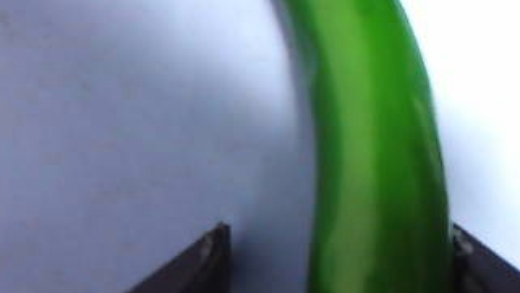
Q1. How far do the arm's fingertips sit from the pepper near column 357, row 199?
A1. 2.1 cm.

